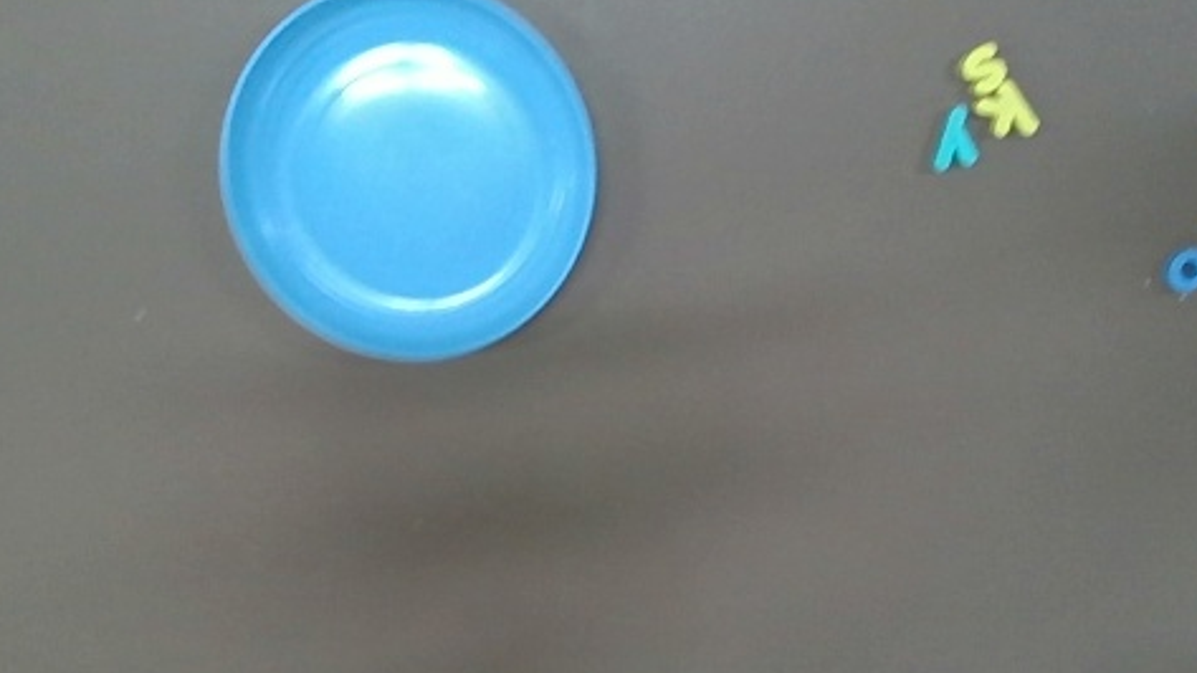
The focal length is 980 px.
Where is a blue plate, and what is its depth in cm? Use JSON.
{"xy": [406, 160], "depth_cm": 53.3}
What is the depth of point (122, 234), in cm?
54.6
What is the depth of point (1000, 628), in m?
0.636
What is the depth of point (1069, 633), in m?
0.639
